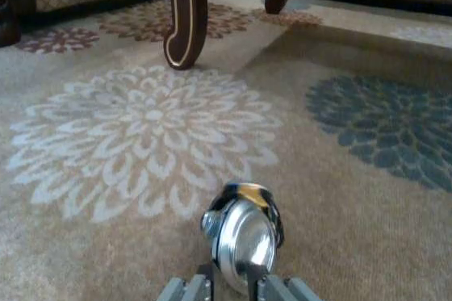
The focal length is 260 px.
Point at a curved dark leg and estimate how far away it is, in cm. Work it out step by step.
Location: (184, 42)
Endpoints: (172, 27), (206, 31)
Size in pixels = √((206 − 172)² + (31 − 27)²) = 34 px
True size ≈ 7.8 cm
Depth = focal length × true size ÷ size in pixels = 260 × 7.8 ÷ 34 = 59.6 cm
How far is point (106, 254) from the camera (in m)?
0.269
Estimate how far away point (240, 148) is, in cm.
40.9
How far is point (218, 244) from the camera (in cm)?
20.5
